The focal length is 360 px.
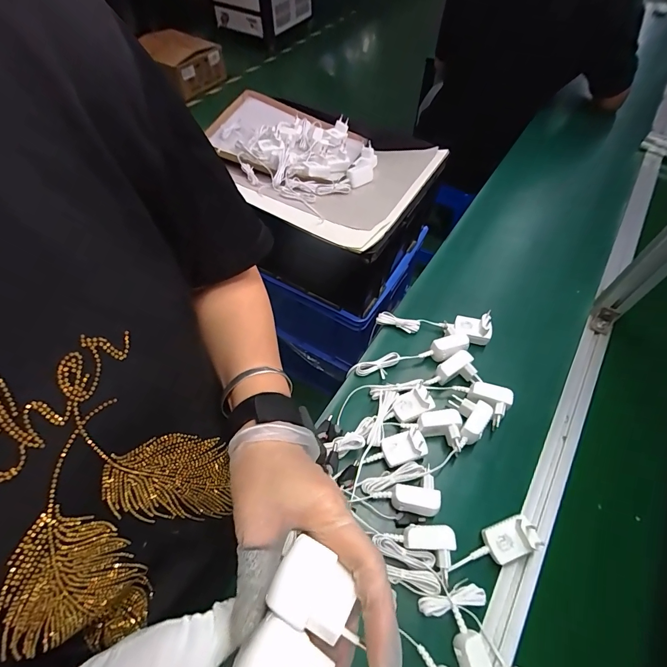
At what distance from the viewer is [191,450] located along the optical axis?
24.3 centimetres

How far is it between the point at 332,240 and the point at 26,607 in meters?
0.617

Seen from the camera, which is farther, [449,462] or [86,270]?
[449,462]

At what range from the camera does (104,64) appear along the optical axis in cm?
16.2

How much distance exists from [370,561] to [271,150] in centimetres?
87.6

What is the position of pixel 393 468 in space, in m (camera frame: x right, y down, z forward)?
(0.083, 0.188, 0.507)

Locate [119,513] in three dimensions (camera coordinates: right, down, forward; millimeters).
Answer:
(-128, 108, 218)

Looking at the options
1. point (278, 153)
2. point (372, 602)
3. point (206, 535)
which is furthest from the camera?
point (278, 153)

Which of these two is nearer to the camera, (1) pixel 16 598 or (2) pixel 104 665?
(1) pixel 16 598

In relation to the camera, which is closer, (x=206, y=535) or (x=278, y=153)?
(x=206, y=535)

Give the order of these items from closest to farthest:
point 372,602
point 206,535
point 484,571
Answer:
point 372,602, point 206,535, point 484,571

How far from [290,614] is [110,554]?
0.399 ft

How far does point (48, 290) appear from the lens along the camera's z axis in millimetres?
278

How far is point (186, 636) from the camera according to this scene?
0.675 feet

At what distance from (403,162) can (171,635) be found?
40.42 inches

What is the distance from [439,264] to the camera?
0.796 metres

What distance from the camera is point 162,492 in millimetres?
243

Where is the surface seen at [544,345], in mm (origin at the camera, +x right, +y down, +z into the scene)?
(384, 22, 662)

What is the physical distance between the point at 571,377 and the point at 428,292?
0.972 feet

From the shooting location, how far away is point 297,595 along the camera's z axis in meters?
0.190

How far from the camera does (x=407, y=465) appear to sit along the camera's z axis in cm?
50.8

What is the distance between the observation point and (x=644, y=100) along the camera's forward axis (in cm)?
115.4

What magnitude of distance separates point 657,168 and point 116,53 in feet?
4.423
